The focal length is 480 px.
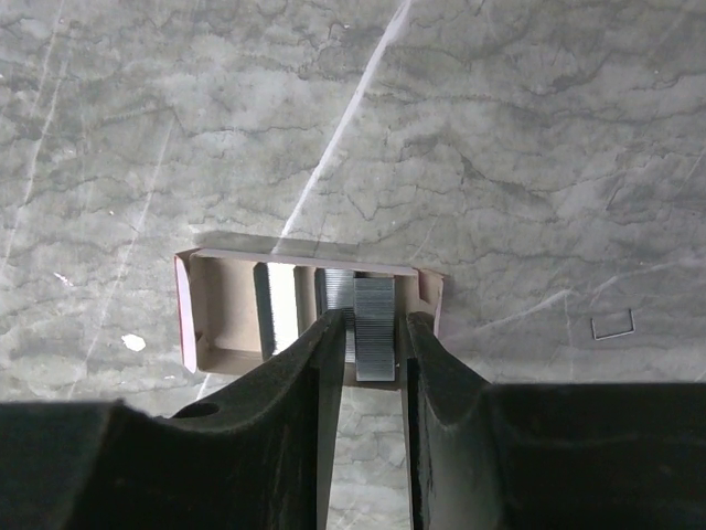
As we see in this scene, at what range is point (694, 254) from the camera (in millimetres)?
134

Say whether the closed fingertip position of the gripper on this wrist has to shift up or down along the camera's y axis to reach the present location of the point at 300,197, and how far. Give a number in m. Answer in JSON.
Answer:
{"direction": "up", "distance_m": 0.038}

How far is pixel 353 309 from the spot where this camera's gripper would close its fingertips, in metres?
0.008

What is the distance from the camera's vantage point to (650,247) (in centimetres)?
13.5

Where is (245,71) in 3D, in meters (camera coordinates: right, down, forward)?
(-0.029, -0.053, 0.133)

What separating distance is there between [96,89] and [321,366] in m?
0.103

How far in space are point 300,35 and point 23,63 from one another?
3.10 inches

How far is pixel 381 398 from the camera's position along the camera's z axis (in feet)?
0.543

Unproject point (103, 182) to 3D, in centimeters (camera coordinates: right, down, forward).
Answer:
(-7.5, -2.5, 15.0)

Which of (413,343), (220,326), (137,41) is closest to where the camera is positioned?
(413,343)

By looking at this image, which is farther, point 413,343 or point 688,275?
point 688,275

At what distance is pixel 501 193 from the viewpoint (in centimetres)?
13.5

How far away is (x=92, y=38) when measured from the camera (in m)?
0.135

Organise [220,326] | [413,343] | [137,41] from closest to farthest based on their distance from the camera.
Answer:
1. [413,343]
2. [137,41]
3. [220,326]

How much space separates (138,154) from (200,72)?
0.031 meters

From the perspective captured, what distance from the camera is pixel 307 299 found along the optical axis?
0.507ft

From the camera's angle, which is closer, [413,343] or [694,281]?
[413,343]

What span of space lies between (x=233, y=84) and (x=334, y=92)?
0.092 ft

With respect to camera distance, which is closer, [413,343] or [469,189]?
[413,343]

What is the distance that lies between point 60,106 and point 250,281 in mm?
73

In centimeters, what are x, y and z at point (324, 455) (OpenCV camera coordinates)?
(-0.6, 4.2, 10.8)

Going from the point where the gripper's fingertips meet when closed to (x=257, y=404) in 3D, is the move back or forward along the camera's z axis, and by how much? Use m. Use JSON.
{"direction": "back", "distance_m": 0.069}

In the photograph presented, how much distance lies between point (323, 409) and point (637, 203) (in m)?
0.104

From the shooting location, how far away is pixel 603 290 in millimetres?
142

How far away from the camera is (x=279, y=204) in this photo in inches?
5.71

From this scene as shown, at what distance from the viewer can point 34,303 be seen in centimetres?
16.8

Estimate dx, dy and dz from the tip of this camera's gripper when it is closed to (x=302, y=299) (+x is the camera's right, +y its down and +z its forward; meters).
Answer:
(-0.022, -0.007, 0.005)
